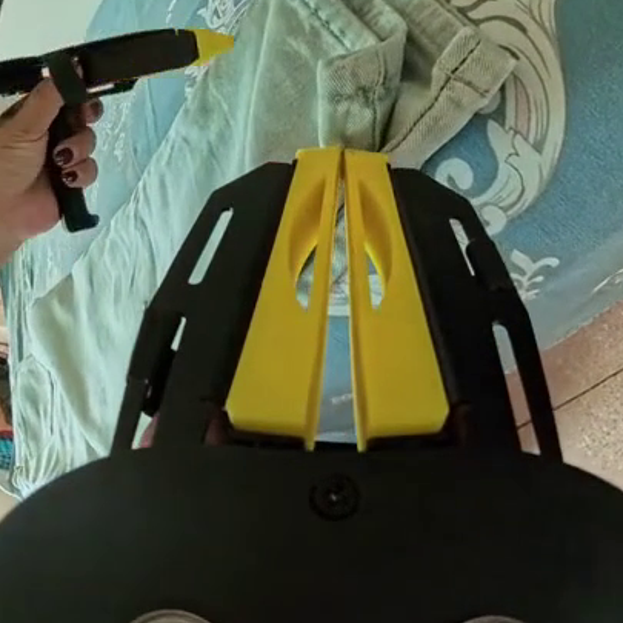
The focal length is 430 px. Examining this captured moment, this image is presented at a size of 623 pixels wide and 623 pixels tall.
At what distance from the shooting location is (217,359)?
2.92 inches

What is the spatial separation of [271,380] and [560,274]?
0.660ft

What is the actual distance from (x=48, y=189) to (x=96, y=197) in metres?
0.457

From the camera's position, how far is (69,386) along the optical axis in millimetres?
612

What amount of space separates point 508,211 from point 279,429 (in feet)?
0.568

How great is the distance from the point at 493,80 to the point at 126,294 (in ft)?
1.453

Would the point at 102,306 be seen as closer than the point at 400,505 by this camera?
No

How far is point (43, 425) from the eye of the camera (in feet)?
2.595

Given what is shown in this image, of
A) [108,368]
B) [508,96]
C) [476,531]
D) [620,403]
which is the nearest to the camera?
[476,531]

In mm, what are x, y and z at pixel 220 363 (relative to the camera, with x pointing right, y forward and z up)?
(-15, 74, -9)

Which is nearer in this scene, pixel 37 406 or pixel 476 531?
pixel 476 531

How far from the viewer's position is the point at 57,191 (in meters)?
0.254

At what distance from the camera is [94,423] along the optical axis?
54.5 centimetres

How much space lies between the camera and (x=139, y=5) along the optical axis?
24.31 inches

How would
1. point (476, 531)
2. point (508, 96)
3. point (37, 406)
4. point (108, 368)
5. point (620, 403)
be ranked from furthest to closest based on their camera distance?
point (37, 406) → point (620, 403) → point (108, 368) → point (508, 96) → point (476, 531)

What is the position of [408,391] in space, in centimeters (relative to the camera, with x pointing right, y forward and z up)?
(1.5, 7.1, -1.3)

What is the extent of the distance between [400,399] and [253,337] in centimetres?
2.7

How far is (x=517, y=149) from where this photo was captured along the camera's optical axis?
17.6 centimetres

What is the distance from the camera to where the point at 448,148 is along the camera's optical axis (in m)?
0.195

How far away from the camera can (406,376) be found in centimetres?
7.2

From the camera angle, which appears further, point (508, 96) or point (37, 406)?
point (37, 406)

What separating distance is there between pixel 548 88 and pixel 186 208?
32.8 centimetres

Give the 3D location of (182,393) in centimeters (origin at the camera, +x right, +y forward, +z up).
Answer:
(-2.1, 7.0, -1.4)
